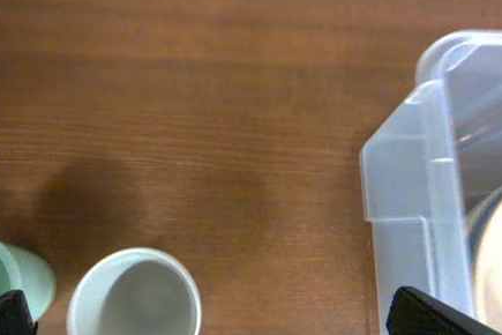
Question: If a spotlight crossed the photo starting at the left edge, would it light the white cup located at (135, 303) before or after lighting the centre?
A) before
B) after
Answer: A) before

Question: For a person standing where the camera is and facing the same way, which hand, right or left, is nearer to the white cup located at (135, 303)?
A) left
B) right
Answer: A) left

